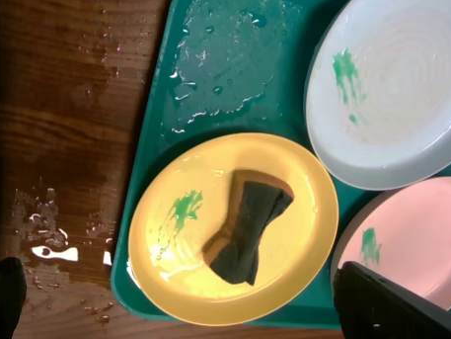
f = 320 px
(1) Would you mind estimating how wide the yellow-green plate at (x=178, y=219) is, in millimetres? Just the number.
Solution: 186
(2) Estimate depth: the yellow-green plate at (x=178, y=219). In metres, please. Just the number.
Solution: 0.278
